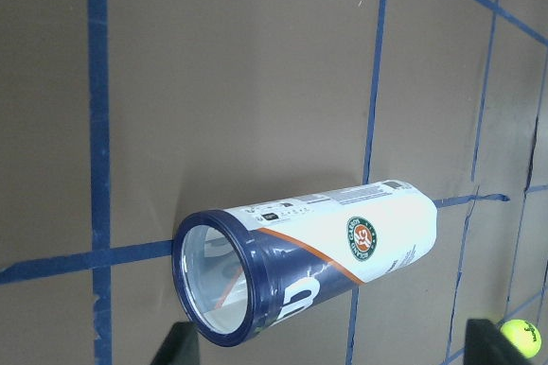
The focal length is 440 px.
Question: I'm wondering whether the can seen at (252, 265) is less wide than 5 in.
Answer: Yes.

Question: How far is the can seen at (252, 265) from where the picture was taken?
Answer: Around 8.9 in.

